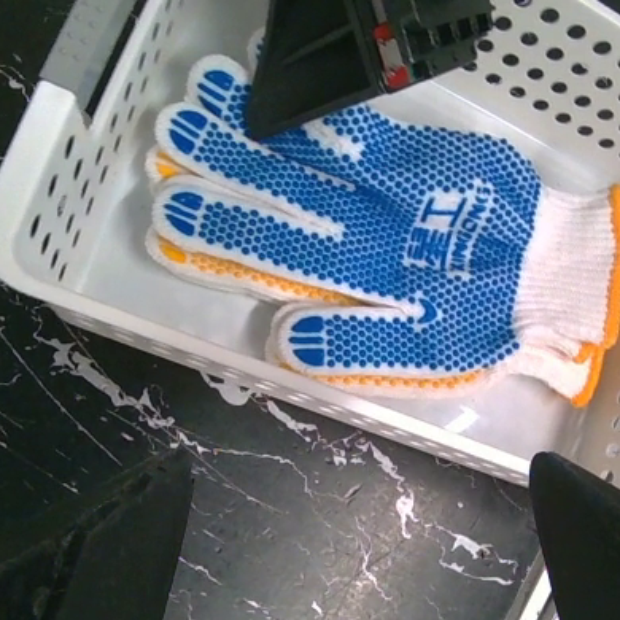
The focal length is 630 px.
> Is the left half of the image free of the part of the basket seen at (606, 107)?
Yes
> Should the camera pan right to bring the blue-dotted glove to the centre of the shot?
Yes
